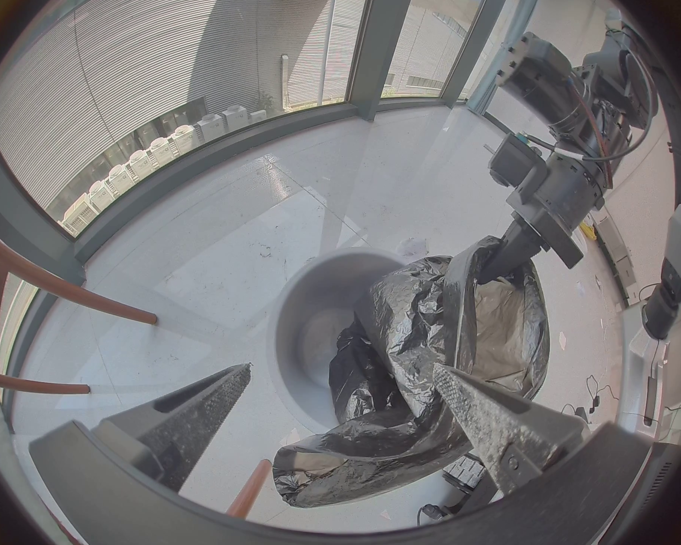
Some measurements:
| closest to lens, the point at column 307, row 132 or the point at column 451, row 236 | The point at column 451, row 236. |
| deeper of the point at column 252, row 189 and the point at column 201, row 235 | The point at column 252, row 189. |
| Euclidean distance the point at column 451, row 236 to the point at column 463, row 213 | 18.1 cm. |
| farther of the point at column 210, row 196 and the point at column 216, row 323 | The point at column 210, row 196. |
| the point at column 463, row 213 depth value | 70.8 cm. |
